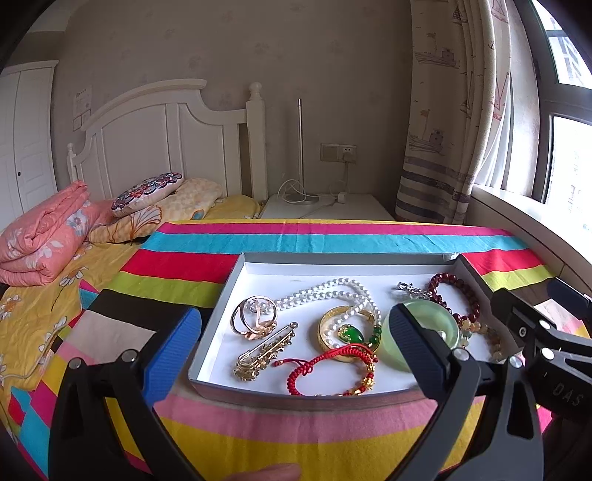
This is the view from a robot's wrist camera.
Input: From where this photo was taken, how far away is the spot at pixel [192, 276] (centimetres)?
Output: That's 27.8 cm.
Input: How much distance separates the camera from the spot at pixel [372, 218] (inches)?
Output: Roughly 32.1 in from the viewpoint.
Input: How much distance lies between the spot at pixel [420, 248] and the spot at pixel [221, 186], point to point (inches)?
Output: It comes to 38.5 in.
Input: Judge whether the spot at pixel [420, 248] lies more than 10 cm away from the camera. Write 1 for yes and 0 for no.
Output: 1
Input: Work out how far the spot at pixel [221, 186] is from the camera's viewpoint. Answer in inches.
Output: Looks like 42.1 in.
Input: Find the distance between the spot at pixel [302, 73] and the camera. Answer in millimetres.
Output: Roughly 837 mm from the viewpoint.
